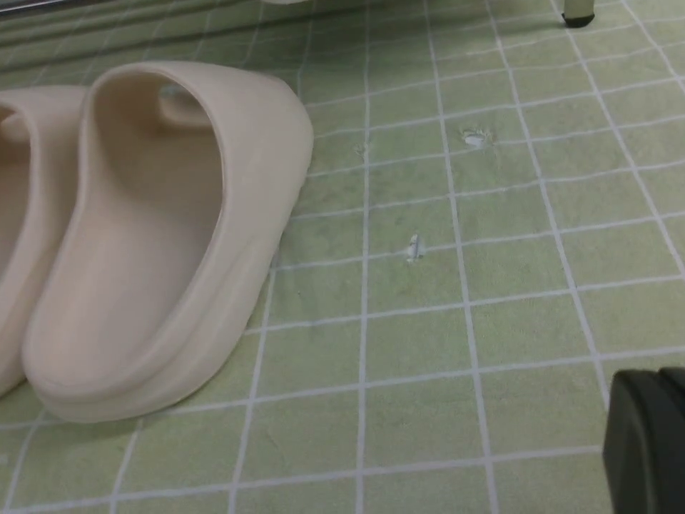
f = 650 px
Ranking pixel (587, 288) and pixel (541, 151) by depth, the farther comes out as pixel (541, 151).
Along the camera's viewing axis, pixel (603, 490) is 224mm out.
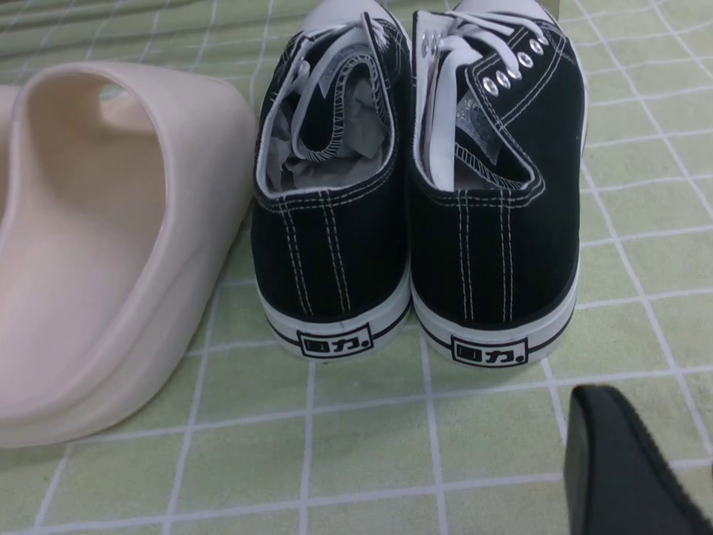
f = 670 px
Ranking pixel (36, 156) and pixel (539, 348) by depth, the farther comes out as pixel (36, 156).
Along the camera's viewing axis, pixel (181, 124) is 337mm out.
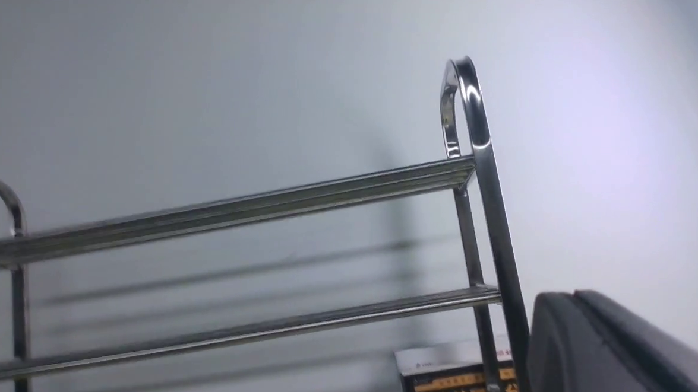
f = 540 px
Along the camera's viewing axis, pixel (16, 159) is 963mm out.
